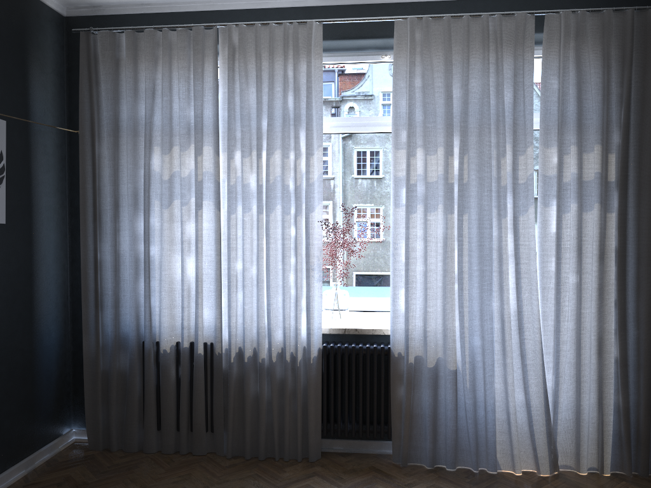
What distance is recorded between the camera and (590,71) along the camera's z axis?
3340 mm

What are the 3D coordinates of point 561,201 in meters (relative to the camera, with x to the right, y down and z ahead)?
(1.41, -0.31, 3.36)

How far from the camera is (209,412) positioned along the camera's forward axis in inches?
147

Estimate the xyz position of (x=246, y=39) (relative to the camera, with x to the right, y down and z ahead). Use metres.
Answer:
(-0.50, -1.35, 3.56)

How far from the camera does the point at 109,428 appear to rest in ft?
12.5

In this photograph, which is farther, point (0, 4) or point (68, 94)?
point (68, 94)

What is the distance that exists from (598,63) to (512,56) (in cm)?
50

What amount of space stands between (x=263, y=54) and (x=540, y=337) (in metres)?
2.45

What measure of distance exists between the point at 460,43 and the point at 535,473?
8.71 feet

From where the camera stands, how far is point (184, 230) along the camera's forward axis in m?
3.66

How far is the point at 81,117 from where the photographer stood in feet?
12.1

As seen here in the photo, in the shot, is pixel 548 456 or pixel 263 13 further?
pixel 263 13

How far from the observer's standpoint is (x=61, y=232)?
385 cm

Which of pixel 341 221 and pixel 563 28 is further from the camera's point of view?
pixel 341 221

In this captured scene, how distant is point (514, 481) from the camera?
332 cm

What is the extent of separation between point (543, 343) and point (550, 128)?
131 cm

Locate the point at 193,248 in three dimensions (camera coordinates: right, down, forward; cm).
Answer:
(-87, -3, 371)

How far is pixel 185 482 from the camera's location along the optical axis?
3.30 meters

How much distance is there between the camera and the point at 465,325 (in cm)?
344

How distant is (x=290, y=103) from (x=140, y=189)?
1.14 m

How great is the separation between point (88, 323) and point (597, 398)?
10.7ft
